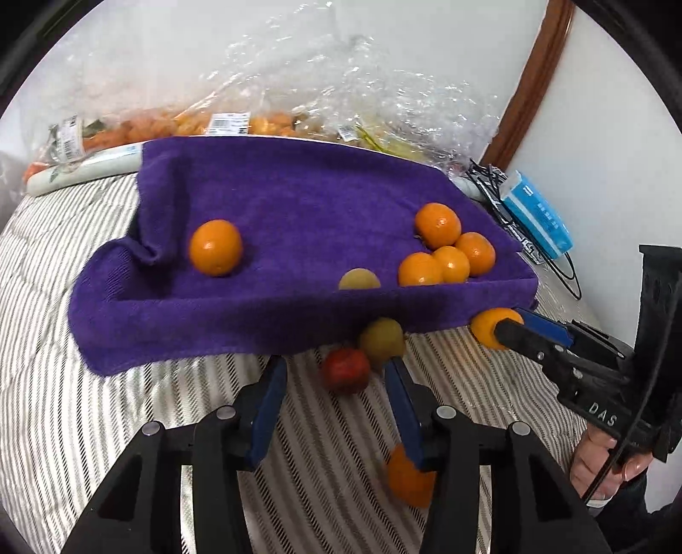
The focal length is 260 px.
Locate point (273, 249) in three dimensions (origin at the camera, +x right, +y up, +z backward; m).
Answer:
(-0.044, 0.032, -0.176)

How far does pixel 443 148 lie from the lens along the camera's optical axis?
305mm

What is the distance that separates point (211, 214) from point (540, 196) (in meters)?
0.48

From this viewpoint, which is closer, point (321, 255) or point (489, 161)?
point (321, 255)

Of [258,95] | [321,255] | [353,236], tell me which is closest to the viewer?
[321,255]

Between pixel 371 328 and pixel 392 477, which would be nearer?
pixel 392 477

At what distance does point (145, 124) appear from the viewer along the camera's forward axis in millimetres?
213

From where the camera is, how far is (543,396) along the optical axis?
16.7 centimetres

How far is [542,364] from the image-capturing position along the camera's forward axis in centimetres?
12.3

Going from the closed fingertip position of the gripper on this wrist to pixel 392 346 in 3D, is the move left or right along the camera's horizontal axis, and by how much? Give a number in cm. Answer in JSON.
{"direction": "right", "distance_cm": 3.0}

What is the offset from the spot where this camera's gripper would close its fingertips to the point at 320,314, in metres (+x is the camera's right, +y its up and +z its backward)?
(-0.008, 0.026, 0.008)

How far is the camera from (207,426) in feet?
0.22

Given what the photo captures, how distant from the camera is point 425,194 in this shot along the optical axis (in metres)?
0.30

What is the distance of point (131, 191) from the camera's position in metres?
0.18

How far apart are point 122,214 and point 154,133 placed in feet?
0.54

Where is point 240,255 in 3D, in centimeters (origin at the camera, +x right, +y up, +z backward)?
(-5.7, 2.4, -14.7)

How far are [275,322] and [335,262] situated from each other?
0.08 metres

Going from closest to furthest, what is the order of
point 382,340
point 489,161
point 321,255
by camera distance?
point 382,340
point 321,255
point 489,161

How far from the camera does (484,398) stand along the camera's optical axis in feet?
0.50

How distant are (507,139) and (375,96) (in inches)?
18.20

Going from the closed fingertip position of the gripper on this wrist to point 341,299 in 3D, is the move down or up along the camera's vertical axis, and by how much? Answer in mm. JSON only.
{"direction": "up", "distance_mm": 33}

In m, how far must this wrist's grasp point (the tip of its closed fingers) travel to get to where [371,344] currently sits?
0.02

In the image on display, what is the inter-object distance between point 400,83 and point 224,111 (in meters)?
0.26

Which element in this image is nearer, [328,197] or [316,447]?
[316,447]

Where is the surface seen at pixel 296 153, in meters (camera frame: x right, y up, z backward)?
(-0.042, 0.149, -0.243)

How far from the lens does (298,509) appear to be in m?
0.09

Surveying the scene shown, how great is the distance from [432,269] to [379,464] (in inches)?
4.92
